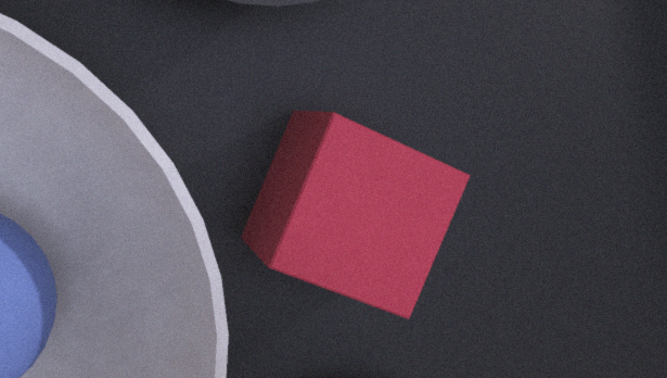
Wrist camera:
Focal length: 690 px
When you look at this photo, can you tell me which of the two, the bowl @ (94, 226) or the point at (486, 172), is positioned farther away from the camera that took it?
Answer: It would be the point at (486, 172).
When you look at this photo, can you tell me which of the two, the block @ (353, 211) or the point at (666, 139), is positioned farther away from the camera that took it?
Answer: It would be the point at (666, 139).
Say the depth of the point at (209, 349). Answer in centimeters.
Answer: 18.3 cm or so.
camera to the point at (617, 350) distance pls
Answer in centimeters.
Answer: 29.9 cm, roughly.
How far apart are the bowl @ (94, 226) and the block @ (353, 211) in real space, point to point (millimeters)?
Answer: ~81 mm
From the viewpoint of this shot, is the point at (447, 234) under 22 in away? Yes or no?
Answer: Yes.
